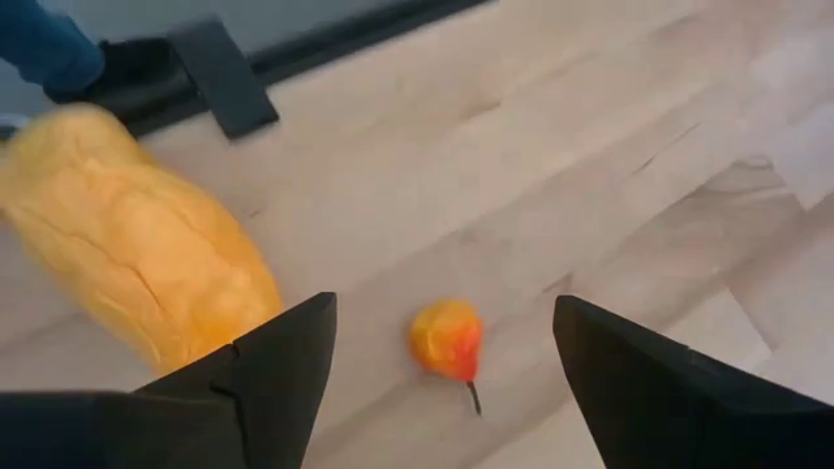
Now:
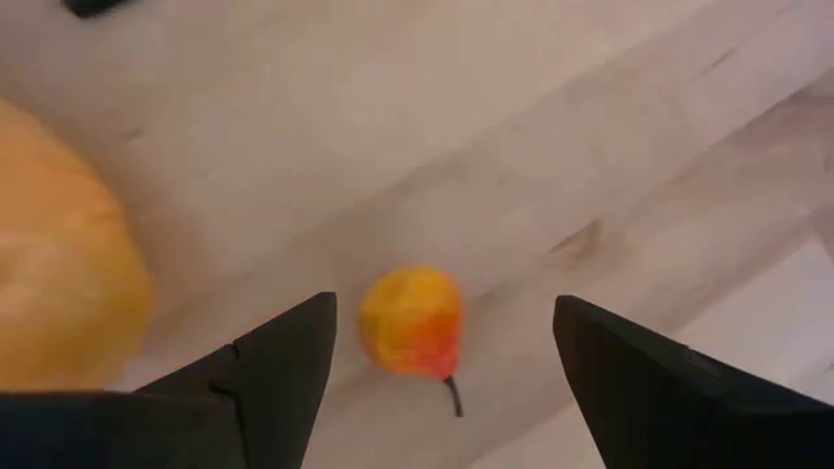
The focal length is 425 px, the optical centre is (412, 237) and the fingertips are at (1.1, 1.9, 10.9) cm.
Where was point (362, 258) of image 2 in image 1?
[411, 294]
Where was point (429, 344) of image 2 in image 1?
[459, 353]
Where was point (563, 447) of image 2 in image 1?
[558, 442]
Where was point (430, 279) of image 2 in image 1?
[460, 304]
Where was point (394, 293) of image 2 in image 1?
[435, 314]
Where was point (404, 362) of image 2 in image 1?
[443, 362]
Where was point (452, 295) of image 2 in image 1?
[475, 316]
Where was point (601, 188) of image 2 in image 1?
[570, 250]
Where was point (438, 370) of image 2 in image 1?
[464, 375]
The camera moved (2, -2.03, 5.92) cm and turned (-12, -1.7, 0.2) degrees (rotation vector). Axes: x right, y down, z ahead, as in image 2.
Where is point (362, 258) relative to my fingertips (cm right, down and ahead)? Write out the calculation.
In image 1: (411, 294)
Lens distortion: small
Without the rotation = (411, 294) rotated by (12, 1.7, -0.2) degrees = (424, 205)
Disparity in x = 424 - 362 = 62 px
Pixels from centre = 424 - 412 = 12 px
Depth = (focal length × move right - pixels from centre × move ahead) / disparity = (425 × 2 - 12 × 5.92) / 62 = (850 - 71.04) / 62 = 778.96 / 62 = 12.6 cm
Right of the camera = (x - centre x) × depth / focal length = (362 - 412) × 12.6 / 425 = -1.5 cm
Down from the camera = (y - centre y) × depth / focal length = (258 - 237) × 12.6 / 425 = 0.6 cm
From the fingertips = (right, down, depth) - fingertips = (-1.5, 0.6, 12.6) - (1.1, 1.9, 10.9) = (-2.6, -1.3, 1.7) cm
Between the fingers? no
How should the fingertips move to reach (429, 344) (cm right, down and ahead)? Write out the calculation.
In image 1: (459, 353)
Lens distortion: small
Without the rotation = (459, 353) rotated by (12, 1.7, -0.2) degrees = (470, 261)
Disparity in y = 261 - 344 = -83 px
Pixels from centre = 261 - 237 = 24 px
Depth = (focal length × move down - pixels from centre × move ahead) / disparity = (425 × (-2.03) - 24 × 5.92) / (-83) = (-862.75 - 142.08) / (-83) = -1004.83 / (-83) = 12.1 cm
Right of the camera = (x - centre x) × depth / focal length = (429 - 412) × 12.1 / 425 = 0.5 cm
Down from the camera = (y - centre y) × depth / focal length = (344 - 237) × 12.1 / 425 = 3.0 cm
From the fingertips = (right, down, depth) - fingertips = (0.5, 3.0, 12.1) - (1.1, 1.9, 10.9) = (-0.6, 1.1, 1.2) cm
Between the fingers? maybe
